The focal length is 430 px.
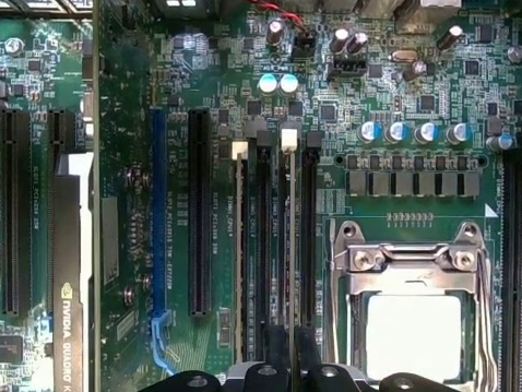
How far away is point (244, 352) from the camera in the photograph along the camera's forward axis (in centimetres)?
19.1

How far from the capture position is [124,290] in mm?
147

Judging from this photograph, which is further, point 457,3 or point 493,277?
point 493,277

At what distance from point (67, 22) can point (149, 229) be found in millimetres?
103

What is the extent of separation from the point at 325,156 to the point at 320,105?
0.023 metres

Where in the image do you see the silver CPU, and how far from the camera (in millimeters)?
(412, 335), 190 millimeters

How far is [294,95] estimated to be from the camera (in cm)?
19.6

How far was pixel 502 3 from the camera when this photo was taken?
0.656 feet

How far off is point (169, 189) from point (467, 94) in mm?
144

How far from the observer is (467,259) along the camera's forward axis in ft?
0.635

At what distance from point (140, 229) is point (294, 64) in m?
0.100

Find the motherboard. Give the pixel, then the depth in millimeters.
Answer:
(399, 83), 199 millimeters

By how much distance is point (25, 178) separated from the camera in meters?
0.190

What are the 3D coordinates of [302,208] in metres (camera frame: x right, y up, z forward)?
(0.019, -0.005, 0.192)

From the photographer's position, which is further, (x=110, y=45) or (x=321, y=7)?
(x=321, y=7)

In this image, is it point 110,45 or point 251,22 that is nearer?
point 110,45

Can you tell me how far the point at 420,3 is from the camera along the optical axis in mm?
171

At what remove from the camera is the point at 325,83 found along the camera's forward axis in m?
0.198

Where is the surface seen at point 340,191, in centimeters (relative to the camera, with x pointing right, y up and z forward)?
(3.6, 0.2, 19.7)
